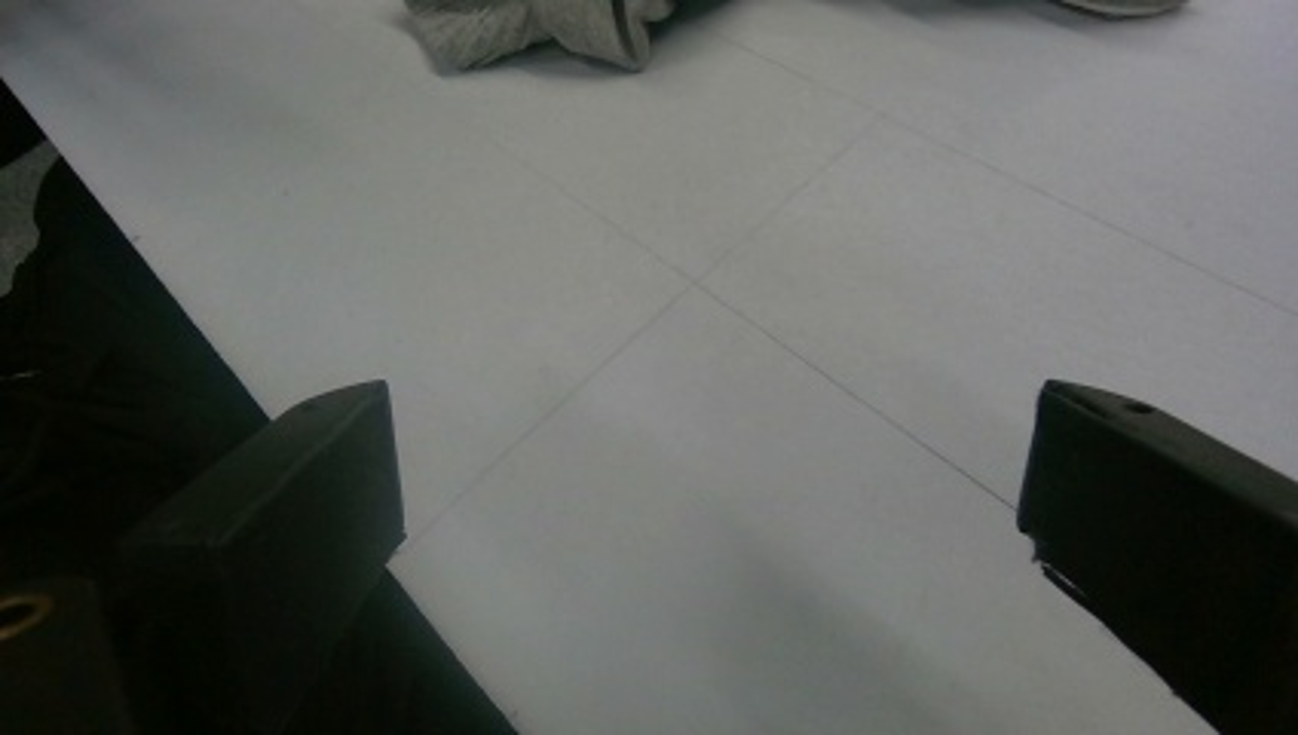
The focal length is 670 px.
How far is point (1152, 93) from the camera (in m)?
0.214
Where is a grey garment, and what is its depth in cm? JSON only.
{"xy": [476, 32], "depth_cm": 24.1}
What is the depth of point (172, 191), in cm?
23.1
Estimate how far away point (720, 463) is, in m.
0.164
